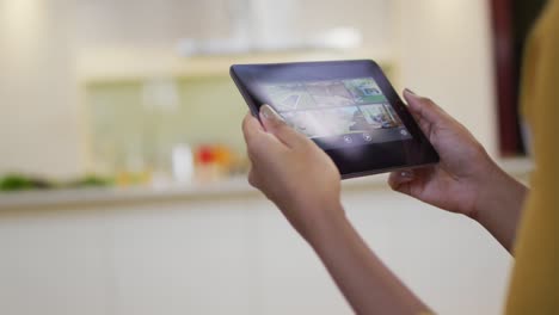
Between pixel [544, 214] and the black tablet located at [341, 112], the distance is 298 mm.
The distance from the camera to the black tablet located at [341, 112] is 965 mm.
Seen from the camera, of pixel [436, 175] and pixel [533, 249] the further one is pixel [436, 175].
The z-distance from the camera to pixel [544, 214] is 704 mm.
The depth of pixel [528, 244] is 716 mm.
